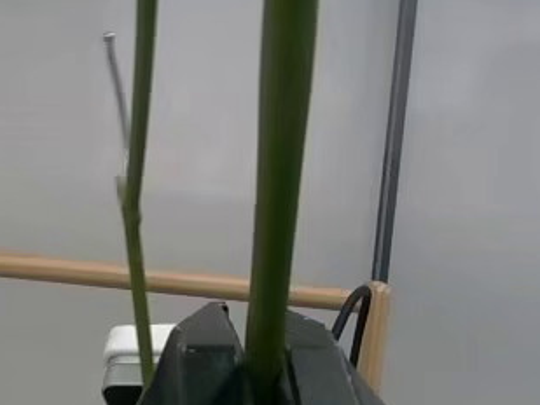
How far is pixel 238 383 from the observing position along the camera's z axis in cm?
7.1

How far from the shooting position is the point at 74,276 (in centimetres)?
65.4

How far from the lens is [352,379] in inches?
2.90

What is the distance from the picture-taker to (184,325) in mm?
83

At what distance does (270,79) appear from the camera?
0.066 metres

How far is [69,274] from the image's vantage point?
0.654 meters

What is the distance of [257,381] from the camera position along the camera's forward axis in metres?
0.073

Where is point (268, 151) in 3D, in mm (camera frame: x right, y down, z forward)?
(0, -5, 69)

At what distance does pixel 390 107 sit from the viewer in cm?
127.5

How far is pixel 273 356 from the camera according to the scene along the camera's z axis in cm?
7.5

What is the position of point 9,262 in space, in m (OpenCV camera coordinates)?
(-0.252, 0.057, 0.639)
